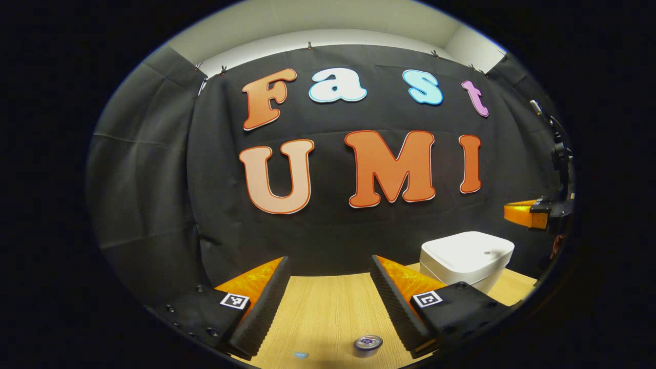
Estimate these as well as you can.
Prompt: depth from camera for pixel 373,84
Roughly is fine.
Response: 22 in

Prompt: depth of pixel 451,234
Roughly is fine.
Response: 21 in

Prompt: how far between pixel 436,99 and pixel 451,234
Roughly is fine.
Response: 28 in

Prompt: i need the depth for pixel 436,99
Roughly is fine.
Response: 21 in

